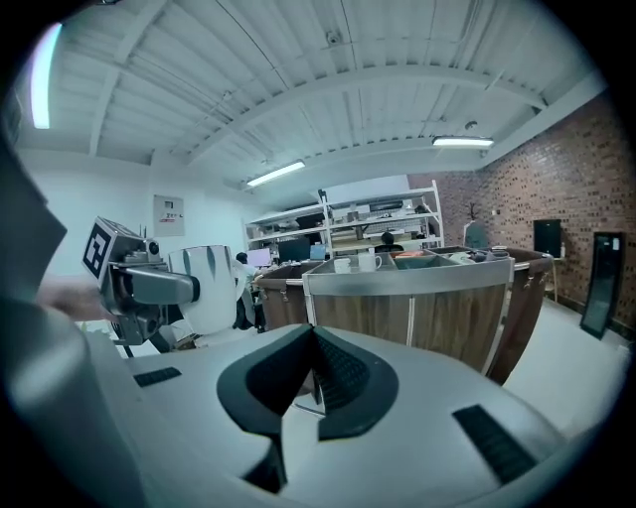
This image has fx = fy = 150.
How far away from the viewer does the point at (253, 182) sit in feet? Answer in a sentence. The distance between the lens and the point at (253, 182) is 8.2 feet.
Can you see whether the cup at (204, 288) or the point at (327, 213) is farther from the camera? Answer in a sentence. Checking the cup at (204, 288) against the point at (327, 213), the farther from the camera turns out to be the point at (327, 213).
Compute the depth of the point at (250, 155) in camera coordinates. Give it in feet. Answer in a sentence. The image puts the point at (250, 155) at a depth of 7.5 feet.
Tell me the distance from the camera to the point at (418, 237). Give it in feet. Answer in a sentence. Judging by eye, the point at (418, 237) is 7.4 feet from the camera.
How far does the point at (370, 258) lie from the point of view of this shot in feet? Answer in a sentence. The depth at the point at (370, 258) is 2.3 feet.
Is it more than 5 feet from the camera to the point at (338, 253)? Yep
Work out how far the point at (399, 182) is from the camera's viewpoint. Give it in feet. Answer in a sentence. Along the camera's viewing axis, the point at (399, 182) is 17.3 feet out.
